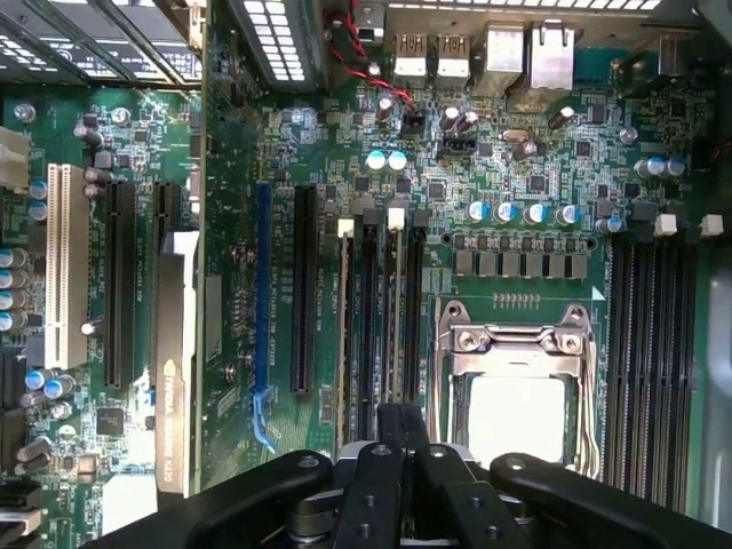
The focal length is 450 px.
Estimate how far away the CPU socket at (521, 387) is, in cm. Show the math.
Physical size ≈ 6.6 cm
Edge pixels: (450, 386), (595, 390)
Size in the image = √((595 - 450)² + (390 - 386)²) = 145 px
Distance from the camera = focal length × physical size / size in the image = 450 × 6.6 / 145 = 20.5 cm
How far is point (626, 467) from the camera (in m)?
0.205
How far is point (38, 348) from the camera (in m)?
0.195
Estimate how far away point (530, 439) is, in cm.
20.0
